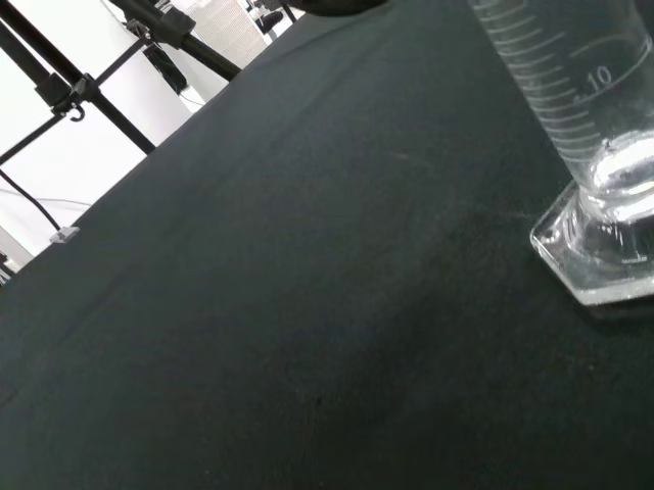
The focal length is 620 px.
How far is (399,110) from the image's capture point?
1.041 ft

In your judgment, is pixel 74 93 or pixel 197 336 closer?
pixel 197 336

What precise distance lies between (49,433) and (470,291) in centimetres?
19.6

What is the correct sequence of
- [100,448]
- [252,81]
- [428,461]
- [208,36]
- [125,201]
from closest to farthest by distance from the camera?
[428,461]
[100,448]
[125,201]
[252,81]
[208,36]

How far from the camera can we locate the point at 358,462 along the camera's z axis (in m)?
0.153

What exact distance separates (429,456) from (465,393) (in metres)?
0.018

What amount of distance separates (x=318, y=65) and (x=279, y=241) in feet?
0.831

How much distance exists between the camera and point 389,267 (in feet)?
0.691

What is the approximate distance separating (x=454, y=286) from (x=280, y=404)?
63mm

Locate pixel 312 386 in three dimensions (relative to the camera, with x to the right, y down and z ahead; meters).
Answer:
(-0.005, 0.042, 0.187)

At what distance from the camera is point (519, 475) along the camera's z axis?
12.6 centimetres

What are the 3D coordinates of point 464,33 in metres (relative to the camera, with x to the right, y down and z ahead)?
(0.075, -0.119, 0.350)

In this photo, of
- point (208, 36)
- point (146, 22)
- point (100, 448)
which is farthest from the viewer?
point (208, 36)

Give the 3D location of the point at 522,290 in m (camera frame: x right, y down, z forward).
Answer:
(0.051, 0.012, 0.165)

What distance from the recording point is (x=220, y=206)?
0.367 meters

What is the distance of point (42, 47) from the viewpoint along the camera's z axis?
85.0 cm

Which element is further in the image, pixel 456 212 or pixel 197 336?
pixel 197 336

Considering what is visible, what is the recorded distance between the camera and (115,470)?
0.215 meters

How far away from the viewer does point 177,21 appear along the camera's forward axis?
0.687 m

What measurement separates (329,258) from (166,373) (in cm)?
7.9

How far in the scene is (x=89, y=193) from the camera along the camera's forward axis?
2.051 m

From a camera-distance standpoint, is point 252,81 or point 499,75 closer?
point 499,75

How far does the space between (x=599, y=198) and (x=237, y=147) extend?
1.061 feet
